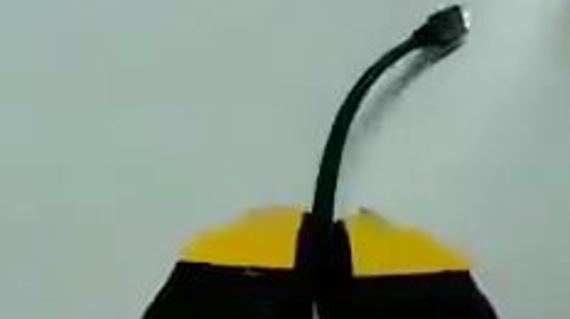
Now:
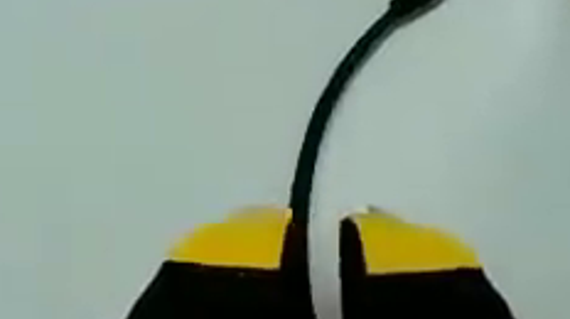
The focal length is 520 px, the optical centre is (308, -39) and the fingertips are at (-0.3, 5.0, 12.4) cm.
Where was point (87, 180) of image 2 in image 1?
[85, 177]
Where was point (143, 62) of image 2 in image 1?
[145, 69]
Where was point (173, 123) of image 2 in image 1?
[174, 129]
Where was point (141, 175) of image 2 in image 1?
[141, 176]
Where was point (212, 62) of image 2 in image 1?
[214, 74]
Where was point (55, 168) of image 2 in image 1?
[52, 162]
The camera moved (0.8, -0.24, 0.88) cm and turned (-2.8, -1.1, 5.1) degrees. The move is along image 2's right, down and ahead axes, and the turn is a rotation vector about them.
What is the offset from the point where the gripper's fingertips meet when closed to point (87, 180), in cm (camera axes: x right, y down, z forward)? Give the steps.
In image 1: (85, 177)
Lens distortion: too large to triangulate
Depth ~ 14.2 cm
Right of the camera ~ -6.9 cm
Down from the camera ~ 6.9 cm
Offset = (right, down, depth) - fingertips = (-6.9, 6.9, 14.2) - (-0.3, 5.0, 12.4) = (-6.6, 1.9, 1.8) cm
Between the fingers? no
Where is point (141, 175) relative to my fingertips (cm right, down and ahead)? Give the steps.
In image 1: (141, 176)
Lens distortion: too large to triangulate
Depth ~ 14.7 cm
Right of the camera ~ -5.2 cm
Down from the camera ~ 6.7 cm
Offset = (right, down, depth) - fingertips = (-5.2, 6.7, 14.7) - (-0.3, 5.0, 12.4) = (-4.9, 1.7, 2.3) cm
Between the fingers? no
